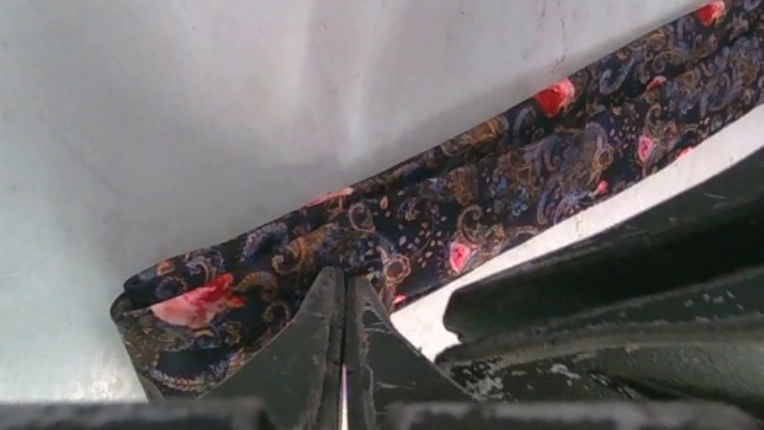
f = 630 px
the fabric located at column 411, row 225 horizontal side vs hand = right
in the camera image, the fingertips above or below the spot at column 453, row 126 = below
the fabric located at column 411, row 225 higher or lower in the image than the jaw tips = higher
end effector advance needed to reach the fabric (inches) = 1.1
